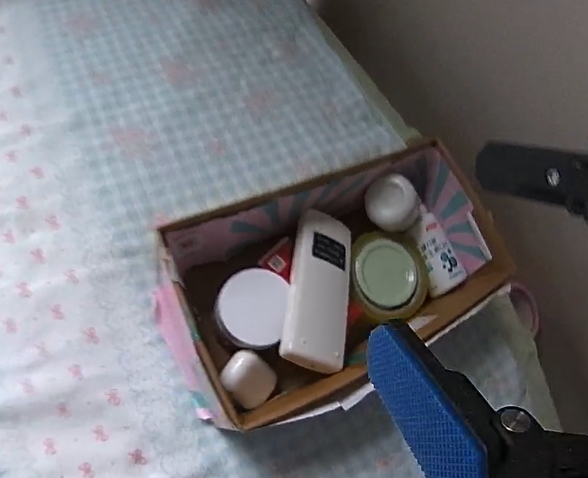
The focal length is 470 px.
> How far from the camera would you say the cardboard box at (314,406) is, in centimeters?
34.6
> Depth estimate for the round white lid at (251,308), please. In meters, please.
0.397
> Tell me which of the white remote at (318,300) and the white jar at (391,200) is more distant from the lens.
white jar
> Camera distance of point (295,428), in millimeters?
420
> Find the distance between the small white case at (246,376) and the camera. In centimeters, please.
38.7
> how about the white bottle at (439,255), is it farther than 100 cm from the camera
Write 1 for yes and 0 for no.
0
